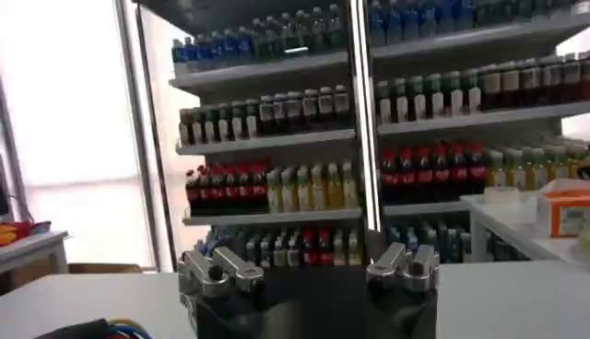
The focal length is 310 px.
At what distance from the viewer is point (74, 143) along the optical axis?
7.903ft

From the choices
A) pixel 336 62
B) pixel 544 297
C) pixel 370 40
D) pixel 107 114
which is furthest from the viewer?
pixel 107 114

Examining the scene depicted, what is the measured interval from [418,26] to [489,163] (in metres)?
0.667

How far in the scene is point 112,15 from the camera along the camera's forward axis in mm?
2209

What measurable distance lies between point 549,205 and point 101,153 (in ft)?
8.891

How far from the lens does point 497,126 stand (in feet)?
5.011

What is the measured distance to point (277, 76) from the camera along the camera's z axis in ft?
5.044

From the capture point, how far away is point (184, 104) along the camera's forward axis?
2154 mm

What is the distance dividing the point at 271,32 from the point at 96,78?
1653 mm

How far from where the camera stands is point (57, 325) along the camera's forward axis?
0.542 metres

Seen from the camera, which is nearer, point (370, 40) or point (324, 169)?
point (370, 40)

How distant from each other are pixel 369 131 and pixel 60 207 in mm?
2643

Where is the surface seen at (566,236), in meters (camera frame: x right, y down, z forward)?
(0.608, 0.138, 0.685)

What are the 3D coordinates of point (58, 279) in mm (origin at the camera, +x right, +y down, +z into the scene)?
(-600, 260, 756)

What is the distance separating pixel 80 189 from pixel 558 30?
10.337ft

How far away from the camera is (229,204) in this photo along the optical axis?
1.528 m

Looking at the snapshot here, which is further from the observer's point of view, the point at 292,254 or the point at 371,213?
the point at 292,254

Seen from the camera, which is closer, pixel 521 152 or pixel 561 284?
pixel 561 284

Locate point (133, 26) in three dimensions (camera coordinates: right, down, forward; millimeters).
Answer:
(-1200, -1083, 2195)

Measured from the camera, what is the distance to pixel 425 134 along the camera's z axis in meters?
1.553

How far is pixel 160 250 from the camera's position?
2.317 m

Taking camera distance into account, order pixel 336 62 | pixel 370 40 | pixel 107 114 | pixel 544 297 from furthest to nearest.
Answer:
pixel 107 114
pixel 336 62
pixel 370 40
pixel 544 297

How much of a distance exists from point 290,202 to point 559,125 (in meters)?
1.366
